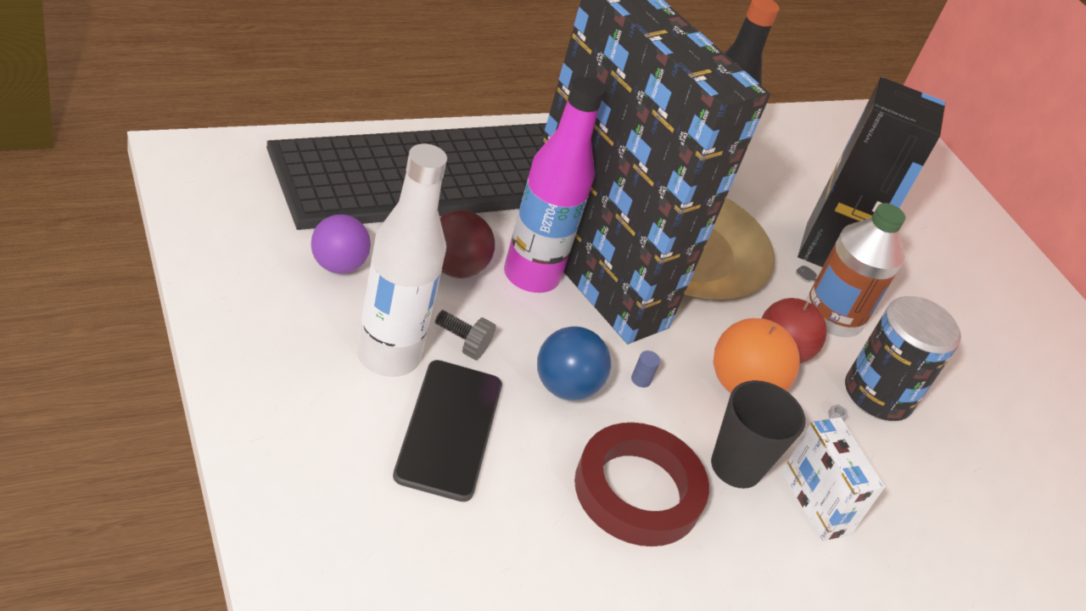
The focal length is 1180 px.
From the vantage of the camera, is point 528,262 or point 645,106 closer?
point 645,106

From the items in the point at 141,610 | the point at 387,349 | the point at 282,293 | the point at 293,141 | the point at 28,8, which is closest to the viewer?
the point at 387,349

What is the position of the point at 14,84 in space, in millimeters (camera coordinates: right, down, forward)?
(-1020, -427, 2271)

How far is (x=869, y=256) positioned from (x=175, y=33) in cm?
208.9

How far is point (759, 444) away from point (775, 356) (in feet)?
0.384

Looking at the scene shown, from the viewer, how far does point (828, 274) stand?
1.215 metres

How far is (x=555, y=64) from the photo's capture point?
305.8 cm

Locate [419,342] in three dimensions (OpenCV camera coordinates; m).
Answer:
(-0.110, 0.033, 1.049)

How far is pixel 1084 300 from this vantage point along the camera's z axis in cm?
138.8

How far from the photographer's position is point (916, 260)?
137.0 centimetres

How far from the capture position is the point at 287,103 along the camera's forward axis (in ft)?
8.824

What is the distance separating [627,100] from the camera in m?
1.058

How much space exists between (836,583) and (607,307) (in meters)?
0.342

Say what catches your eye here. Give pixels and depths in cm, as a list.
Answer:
- nut (838,411): 115.8 cm
- key (806,274): 130.0 cm

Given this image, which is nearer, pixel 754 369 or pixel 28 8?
pixel 754 369

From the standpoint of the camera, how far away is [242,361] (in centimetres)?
103.7

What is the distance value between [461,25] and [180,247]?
208.9cm

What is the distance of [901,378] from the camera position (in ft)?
3.677
